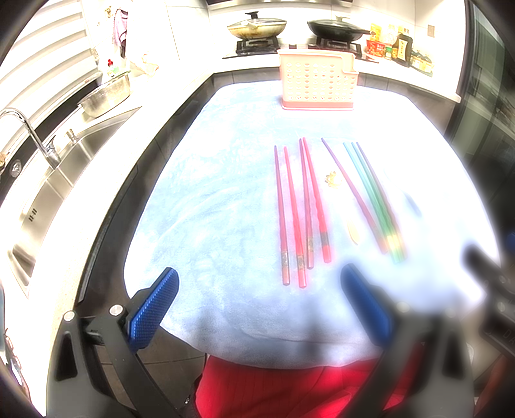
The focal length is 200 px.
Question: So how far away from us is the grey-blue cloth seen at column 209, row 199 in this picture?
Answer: 11.5 inches

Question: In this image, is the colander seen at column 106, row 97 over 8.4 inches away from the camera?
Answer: Yes

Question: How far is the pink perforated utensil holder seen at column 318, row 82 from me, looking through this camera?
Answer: 14.1 inches

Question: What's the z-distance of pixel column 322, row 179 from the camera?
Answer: 11.5 inches

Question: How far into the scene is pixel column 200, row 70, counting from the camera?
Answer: 24.3 inches

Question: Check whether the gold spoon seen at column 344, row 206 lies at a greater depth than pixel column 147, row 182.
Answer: No

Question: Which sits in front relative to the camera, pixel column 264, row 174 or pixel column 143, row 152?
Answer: Pixel column 264, row 174

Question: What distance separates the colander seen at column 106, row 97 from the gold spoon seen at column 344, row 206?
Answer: 33.5 inches

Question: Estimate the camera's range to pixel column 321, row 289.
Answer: 7.9 inches

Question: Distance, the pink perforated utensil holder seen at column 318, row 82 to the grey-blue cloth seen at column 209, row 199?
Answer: 13.6 inches

